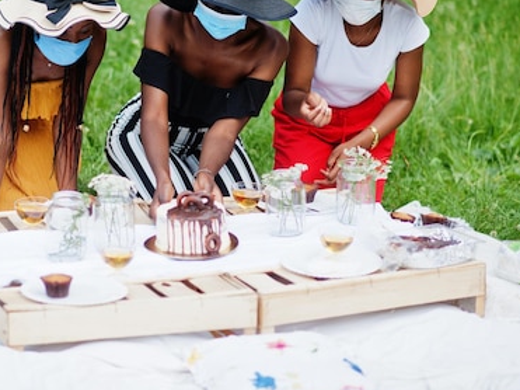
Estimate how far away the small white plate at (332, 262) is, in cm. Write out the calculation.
Edges: (281, 265), (382, 261)
Physical size: about 33.1 cm
Size in pixels = sqrt((382 - 281)^2 + (265 - 261)^2) = 101 px
Focal length: about 1270 px
Distance from the camera = focal length * physical size / size in pixels = 1270 * 33.1 / 101 = 416.2 cm
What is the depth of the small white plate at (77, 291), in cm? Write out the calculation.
Edges: (19, 290), (127, 290)
Physical size: about 32.9 cm
Size in pixels = 127 - 19 = 108 px
Distance from the camera = focal length * physical size / size in pixels = 1270 * 32.9 / 108 = 386.9 cm
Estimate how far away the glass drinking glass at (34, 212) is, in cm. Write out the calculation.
Edges: (14, 206), (49, 206)
Physical size: about 11.9 cm
Size in pixels = 49 - 14 = 35 px
Distance from the camera = focal length * physical size / size in pixels = 1270 * 11.9 / 35 = 431.8 cm
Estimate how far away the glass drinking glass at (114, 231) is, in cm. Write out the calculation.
Edges: (113, 195), (115, 268)
Physical size: about 24.0 cm
Size in pixels = sqrt((115 - 113)^2 + (268 - 195)^2) = 73 px
Distance from the camera = focal length * physical size / size in pixels = 1270 * 24.0 / 73 = 417.5 cm
